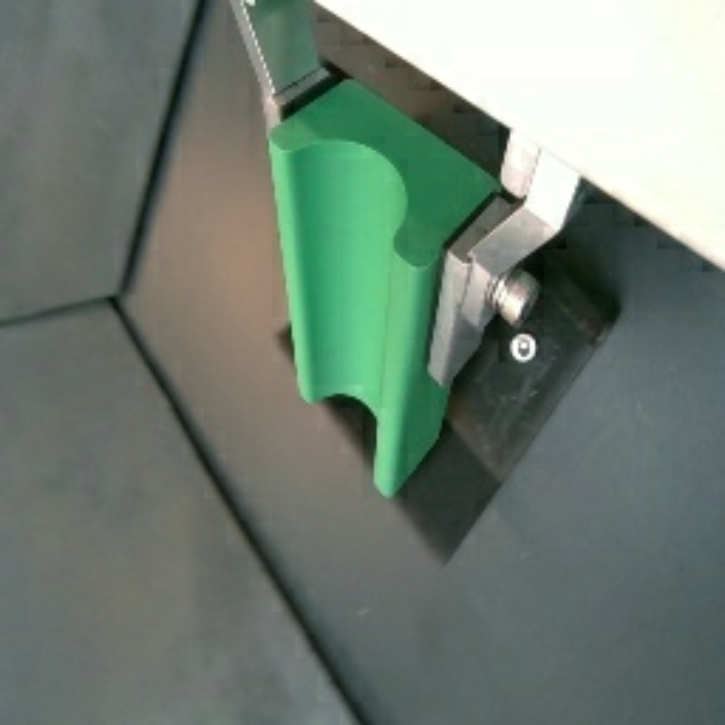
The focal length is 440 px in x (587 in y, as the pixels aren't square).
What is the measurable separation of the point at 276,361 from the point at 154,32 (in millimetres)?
184

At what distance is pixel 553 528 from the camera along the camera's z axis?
203mm

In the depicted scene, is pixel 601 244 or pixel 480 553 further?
pixel 480 553

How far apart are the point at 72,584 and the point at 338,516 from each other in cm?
18.8

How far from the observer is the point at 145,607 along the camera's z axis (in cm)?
28.9

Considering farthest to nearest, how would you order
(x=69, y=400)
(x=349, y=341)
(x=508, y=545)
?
(x=69, y=400) > (x=508, y=545) > (x=349, y=341)

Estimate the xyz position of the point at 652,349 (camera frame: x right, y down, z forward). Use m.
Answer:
(0.120, -0.004, 0.177)

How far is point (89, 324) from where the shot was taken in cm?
37.0

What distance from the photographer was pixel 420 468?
210 millimetres

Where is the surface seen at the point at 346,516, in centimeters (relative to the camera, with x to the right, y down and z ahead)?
(-0.4, 7.0, 26.7)

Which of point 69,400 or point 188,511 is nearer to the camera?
point 188,511

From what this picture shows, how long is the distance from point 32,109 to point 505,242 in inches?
13.66

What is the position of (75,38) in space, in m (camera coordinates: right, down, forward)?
(-0.185, -0.161, 0.290)

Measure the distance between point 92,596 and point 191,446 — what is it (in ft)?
0.314

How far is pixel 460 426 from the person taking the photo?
0.216 m

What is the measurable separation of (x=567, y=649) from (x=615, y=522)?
53 millimetres

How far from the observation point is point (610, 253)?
182 mm

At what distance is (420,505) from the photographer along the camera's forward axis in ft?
0.665

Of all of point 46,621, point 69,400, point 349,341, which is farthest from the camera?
point 69,400

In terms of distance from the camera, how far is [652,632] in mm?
185

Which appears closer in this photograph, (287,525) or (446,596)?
(446,596)

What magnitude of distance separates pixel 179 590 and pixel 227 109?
242 mm

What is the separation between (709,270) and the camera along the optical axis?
0.165 meters
